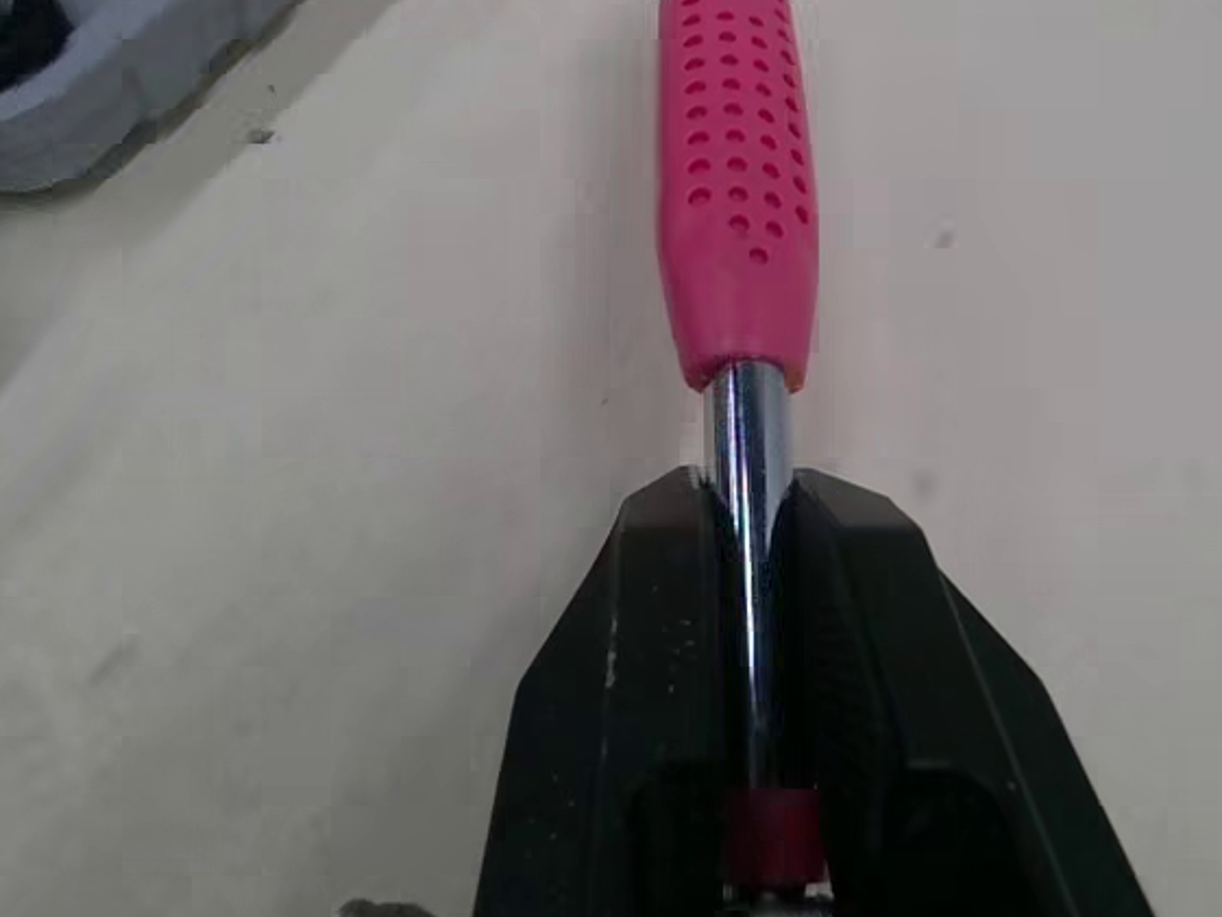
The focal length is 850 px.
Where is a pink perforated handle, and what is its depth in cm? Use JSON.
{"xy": [739, 258], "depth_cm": 10.3}
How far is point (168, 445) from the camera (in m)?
0.122
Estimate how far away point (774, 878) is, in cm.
7.2
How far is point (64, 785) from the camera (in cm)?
10.2
